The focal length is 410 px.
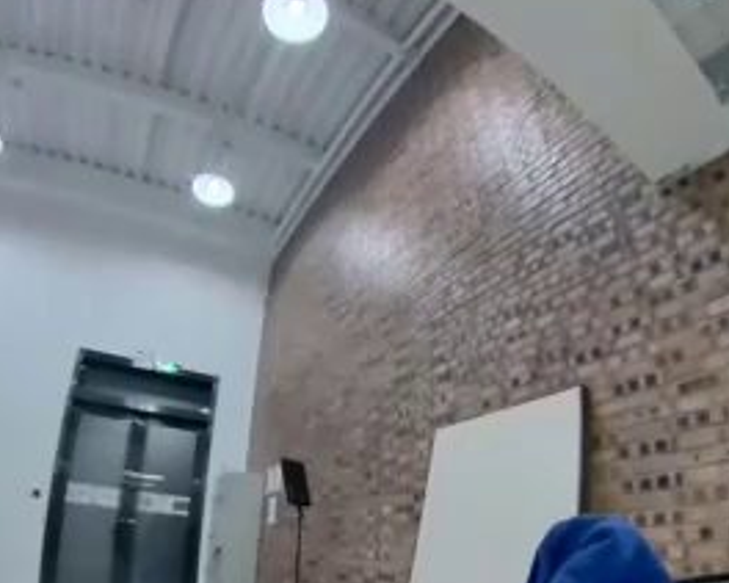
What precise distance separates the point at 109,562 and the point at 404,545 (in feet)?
13.52

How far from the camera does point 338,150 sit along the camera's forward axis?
524.5 cm

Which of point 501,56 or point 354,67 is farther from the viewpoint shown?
point 354,67

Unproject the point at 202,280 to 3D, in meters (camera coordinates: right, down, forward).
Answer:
(-2.378, -0.228, 6.103)

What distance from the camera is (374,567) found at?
223.8 cm

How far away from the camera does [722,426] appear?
3.455 feet

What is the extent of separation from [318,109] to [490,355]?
425.2 cm

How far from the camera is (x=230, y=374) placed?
18.797 feet

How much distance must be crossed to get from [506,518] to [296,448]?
2.78 meters

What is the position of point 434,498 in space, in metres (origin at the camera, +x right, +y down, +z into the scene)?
(0.355, 0.999, 1.860)

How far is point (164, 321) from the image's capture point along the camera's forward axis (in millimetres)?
5509

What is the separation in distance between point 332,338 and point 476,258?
180.1 centimetres

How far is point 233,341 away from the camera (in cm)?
596.7

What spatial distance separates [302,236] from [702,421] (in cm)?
521.9

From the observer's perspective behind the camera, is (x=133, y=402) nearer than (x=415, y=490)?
No

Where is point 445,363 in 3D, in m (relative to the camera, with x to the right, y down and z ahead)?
(0.470, 0.401, 2.365)

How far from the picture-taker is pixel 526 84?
2574mm

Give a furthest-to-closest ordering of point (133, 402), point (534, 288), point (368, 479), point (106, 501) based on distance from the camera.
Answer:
1. point (133, 402)
2. point (106, 501)
3. point (368, 479)
4. point (534, 288)

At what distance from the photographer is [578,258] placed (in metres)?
1.82

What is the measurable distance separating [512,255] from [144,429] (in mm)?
4878

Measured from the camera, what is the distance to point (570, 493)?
50.37 inches

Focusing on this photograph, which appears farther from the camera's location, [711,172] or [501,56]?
[501,56]

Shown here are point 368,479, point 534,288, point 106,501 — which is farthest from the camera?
point 106,501
